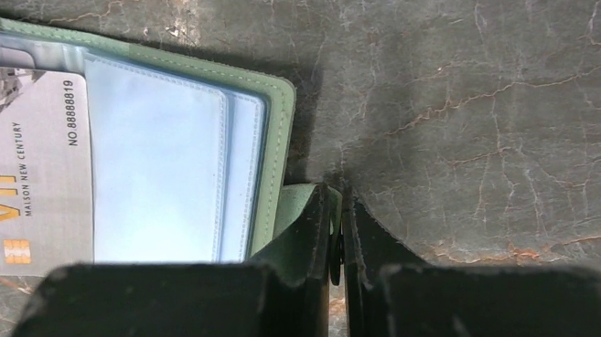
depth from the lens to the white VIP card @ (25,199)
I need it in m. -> Roughly 0.146 m
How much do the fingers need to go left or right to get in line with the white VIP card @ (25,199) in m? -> 0.117 m left
